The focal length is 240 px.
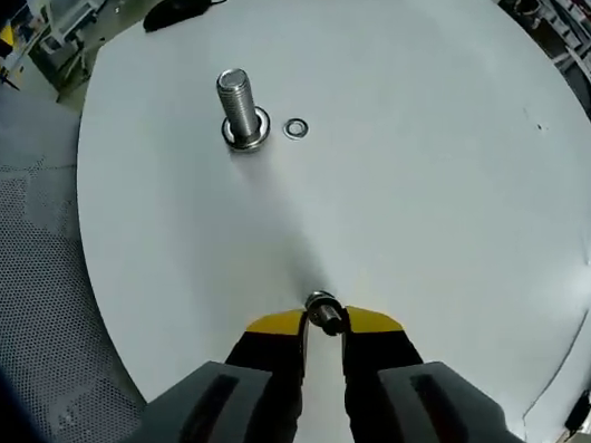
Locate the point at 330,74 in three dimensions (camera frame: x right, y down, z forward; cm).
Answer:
(3.2, -14.1, 19.2)

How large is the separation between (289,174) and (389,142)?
89 mm

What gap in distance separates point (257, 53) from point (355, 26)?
13.3cm

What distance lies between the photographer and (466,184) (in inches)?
6.68

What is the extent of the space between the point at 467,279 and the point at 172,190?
10.07 inches

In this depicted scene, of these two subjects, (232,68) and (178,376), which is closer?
(178,376)

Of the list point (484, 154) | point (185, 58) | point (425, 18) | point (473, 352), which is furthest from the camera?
point (425, 18)

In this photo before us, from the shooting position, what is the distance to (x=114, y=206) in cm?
16.9

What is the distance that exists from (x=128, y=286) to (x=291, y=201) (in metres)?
0.156

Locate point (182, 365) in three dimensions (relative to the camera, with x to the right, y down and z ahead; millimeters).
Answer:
(-91, 116, 145)

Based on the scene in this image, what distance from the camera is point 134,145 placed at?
180 mm

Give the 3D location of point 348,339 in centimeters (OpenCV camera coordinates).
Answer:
(2.1, 4.9, 8.6)

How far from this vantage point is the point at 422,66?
0.647 ft

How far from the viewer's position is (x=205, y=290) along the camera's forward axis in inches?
6.18

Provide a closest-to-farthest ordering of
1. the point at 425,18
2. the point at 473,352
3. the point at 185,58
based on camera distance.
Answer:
the point at 473,352
the point at 185,58
the point at 425,18

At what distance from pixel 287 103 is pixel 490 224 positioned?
218 mm

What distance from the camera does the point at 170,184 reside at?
17.2 centimetres

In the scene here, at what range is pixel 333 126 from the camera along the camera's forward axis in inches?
7.08

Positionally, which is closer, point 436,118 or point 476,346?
point 476,346

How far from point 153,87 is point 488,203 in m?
0.369

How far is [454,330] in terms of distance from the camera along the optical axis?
147 millimetres

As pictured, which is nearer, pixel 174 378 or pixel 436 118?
pixel 174 378

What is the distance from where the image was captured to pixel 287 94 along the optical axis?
0.612ft
